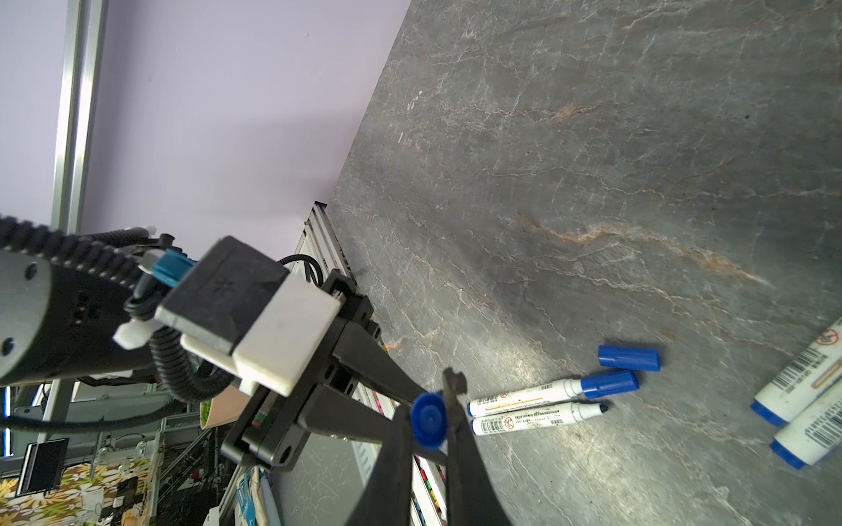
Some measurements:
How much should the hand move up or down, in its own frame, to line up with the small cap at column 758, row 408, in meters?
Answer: It's 0.051 meters down in the gripper's frame.
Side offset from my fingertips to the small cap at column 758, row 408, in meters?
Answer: My estimate is 0.177 meters right.
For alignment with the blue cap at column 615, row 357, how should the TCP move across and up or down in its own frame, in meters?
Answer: Move the gripper 0.132 meters right and 0.064 meters down.
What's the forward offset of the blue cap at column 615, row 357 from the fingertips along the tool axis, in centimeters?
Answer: 8.9 centimeters along the approach axis.
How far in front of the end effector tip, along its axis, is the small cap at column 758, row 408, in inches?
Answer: The small cap at column 758, row 408: 1.6 inches.
